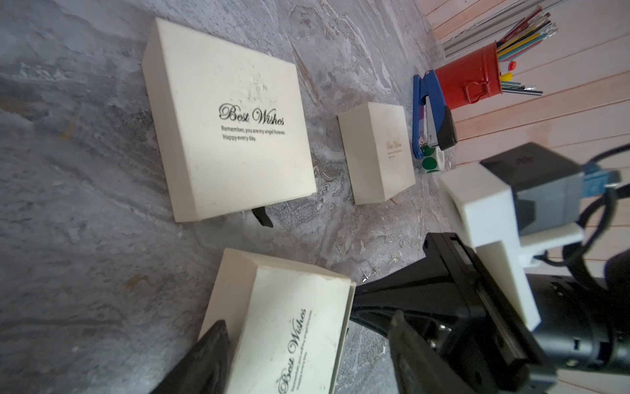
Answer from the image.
Input: How far off are the gripper fingertips from the stapler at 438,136?
Output: 368 mm
Input: Robot self-check: advance 70 mm in gripper direction; still short of the cream cardboard jewelry box at 226,100? (yes/no)
Output: No
Input: Lateral offset direction of the cream cardboard jewelry box at 226,100 relative to the TCP: left or right?
Output: Left
